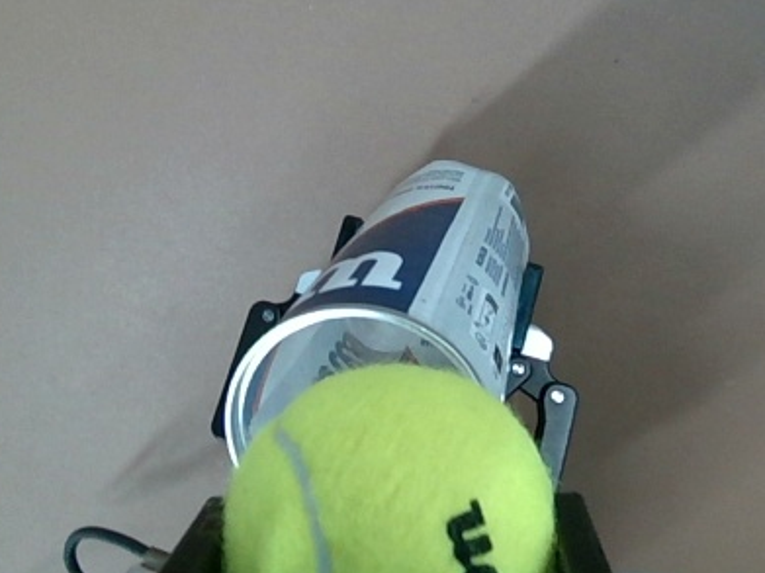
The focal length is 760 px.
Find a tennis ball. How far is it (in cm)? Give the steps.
Location: (390, 509)
Endpoints: (225, 539), (552, 539)
Size in pixels = 552 - 225 = 327 px
True size ≈ 5.7 cm
Depth = focal length × true size / size in pixels = 760 × 5.7 / 327 = 13.2 cm
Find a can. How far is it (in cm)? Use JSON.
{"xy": [421, 290], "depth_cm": 19.9}
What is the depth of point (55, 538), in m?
0.501
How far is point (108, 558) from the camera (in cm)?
47.2
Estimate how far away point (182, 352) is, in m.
0.441
